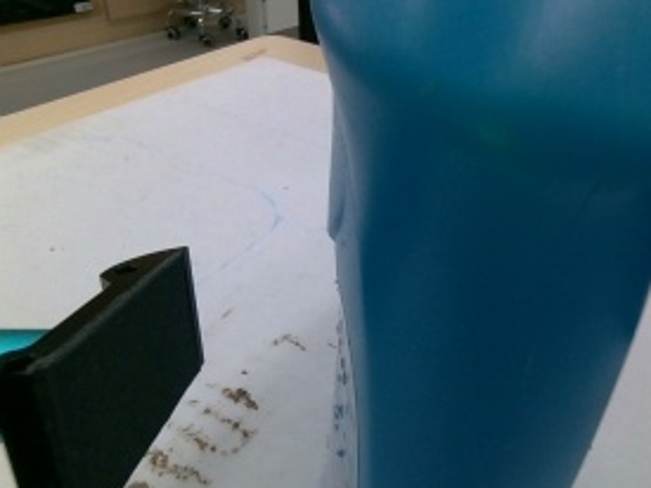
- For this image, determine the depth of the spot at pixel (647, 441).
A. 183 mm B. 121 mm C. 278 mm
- A.
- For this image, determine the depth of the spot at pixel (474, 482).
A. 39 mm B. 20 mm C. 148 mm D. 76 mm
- D.
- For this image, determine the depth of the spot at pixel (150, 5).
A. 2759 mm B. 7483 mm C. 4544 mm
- A.
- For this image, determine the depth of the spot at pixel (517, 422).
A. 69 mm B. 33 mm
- A.
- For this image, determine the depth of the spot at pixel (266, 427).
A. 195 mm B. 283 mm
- A.
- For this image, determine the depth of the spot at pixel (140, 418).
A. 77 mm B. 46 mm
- A.
